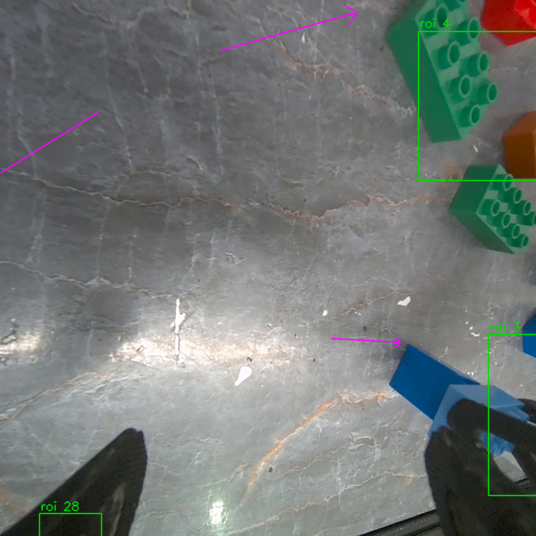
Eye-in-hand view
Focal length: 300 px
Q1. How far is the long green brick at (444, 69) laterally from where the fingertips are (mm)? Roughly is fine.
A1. 77 mm right

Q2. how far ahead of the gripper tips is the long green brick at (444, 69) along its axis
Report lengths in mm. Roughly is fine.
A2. 107 mm

